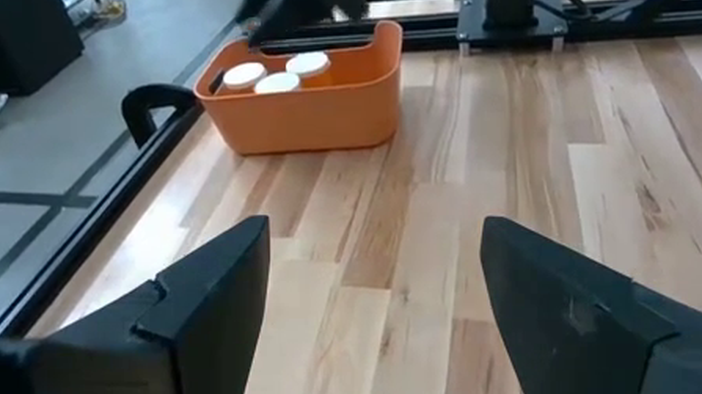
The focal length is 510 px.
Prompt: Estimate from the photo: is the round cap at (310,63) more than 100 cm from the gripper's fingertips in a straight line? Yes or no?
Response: no

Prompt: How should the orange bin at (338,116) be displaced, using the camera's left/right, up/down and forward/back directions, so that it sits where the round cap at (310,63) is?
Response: left 3.0 cm, up 6.0 cm and forward 6.3 cm

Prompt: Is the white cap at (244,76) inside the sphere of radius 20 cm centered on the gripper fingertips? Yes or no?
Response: no

